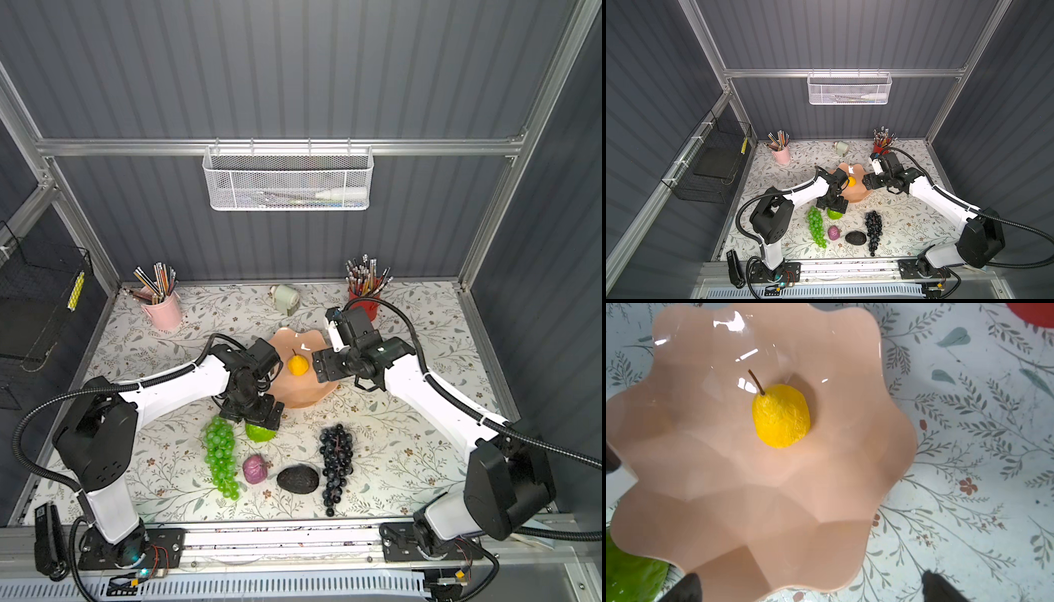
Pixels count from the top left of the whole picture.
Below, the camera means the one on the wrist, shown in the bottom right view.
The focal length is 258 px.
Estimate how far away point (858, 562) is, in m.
0.170
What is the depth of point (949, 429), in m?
0.240
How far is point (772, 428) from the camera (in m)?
0.225
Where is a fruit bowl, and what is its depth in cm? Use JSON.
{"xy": [706, 471], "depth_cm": 25.2}
